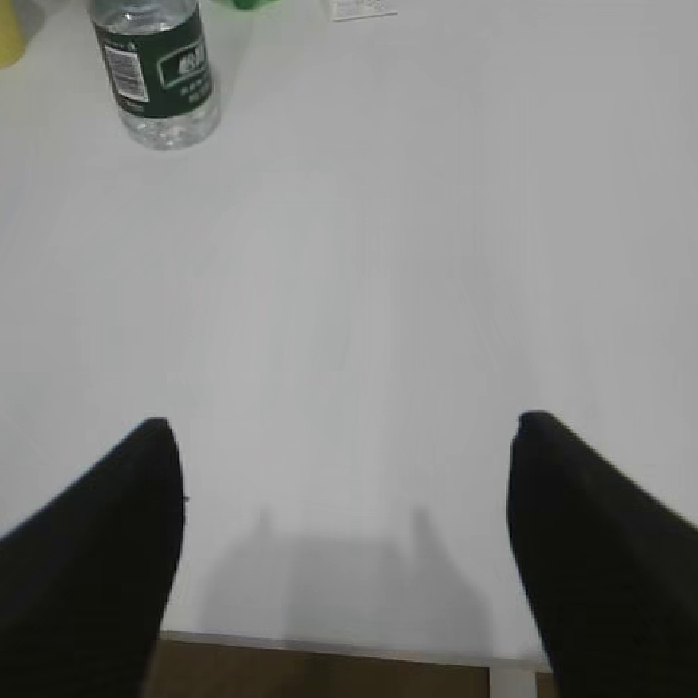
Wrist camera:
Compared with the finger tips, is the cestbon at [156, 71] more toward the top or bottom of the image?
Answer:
Top
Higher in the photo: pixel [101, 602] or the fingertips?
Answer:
The fingertips
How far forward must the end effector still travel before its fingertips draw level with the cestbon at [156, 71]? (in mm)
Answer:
Around 310 mm
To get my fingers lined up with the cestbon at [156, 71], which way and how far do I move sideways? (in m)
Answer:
0.098 m to the left
